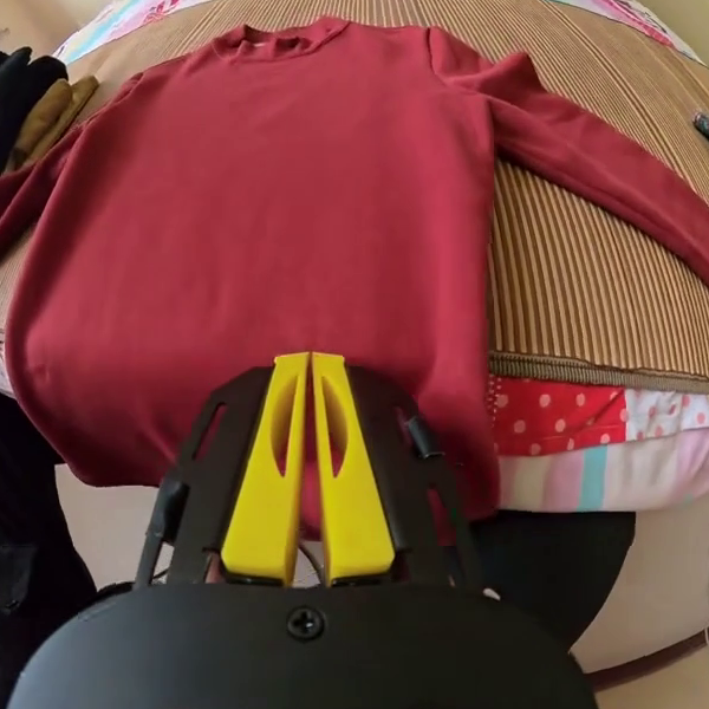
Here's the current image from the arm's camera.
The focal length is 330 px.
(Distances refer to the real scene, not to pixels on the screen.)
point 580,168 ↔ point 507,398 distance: 21.7 centimeters
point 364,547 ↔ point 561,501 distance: 20.1 centimeters
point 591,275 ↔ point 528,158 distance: 11.3 centimeters
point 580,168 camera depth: 23.1 centimeters
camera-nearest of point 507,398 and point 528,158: point 507,398
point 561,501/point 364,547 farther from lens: point 561,501
